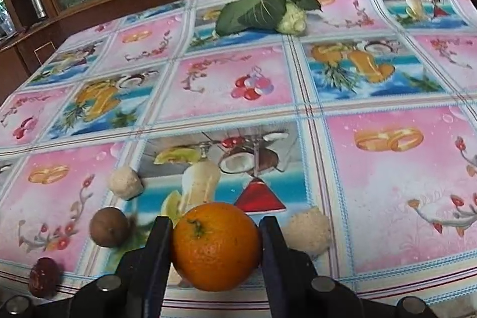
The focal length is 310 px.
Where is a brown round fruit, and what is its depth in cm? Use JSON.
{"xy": [109, 228], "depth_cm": 17.4}
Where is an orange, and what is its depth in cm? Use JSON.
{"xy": [215, 239], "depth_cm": 10.2}
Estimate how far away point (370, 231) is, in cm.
15.0
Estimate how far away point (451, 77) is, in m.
0.229
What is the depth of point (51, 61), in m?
0.514
